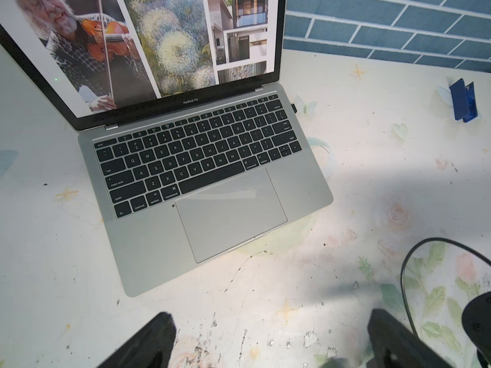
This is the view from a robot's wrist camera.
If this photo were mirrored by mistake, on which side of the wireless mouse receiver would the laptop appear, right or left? right
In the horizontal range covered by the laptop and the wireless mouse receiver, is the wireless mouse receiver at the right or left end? right
